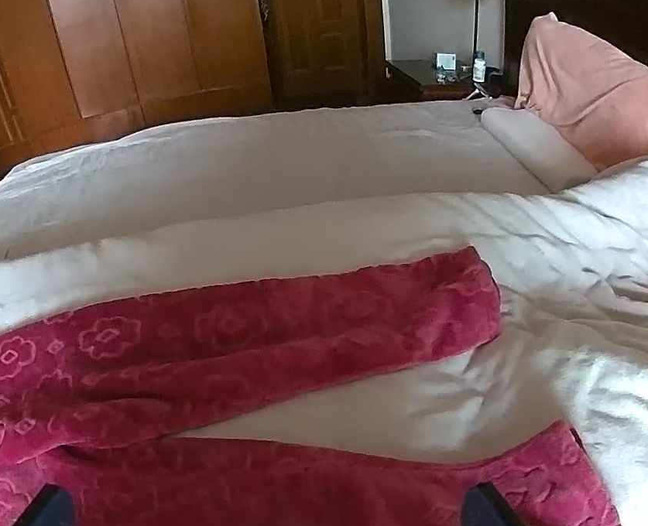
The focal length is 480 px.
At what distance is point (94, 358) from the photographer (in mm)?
557

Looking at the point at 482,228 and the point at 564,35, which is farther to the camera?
the point at 564,35

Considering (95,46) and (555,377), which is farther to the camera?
(95,46)

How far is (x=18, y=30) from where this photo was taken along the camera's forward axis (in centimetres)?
231.7

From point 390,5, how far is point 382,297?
3.161 meters

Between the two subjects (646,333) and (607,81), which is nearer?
(646,333)

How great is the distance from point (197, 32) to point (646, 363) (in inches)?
108.93

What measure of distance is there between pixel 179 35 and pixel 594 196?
98.30 inches

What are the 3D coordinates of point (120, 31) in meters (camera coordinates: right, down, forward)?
(-1.132, -1.441, 2.440)

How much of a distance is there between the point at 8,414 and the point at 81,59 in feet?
8.903

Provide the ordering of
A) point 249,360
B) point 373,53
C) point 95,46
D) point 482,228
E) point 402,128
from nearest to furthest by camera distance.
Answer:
point 249,360, point 482,228, point 402,128, point 95,46, point 373,53

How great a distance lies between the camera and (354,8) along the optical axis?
3.210m

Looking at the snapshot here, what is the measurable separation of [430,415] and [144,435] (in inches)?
12.58

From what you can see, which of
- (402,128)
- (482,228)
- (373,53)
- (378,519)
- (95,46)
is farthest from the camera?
(373,53)

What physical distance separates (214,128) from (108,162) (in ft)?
1.259

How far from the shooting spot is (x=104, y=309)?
620mm

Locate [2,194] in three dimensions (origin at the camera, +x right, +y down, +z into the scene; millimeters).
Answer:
(-1119, -298, 1425)

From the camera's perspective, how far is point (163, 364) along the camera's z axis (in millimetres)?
542

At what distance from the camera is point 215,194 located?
120.4 centimetres

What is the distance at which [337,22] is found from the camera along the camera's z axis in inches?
129.07

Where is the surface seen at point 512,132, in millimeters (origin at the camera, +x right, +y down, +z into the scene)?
(583, -420, 1374)

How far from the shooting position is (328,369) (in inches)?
21.06

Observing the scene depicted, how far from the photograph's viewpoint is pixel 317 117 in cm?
163.7
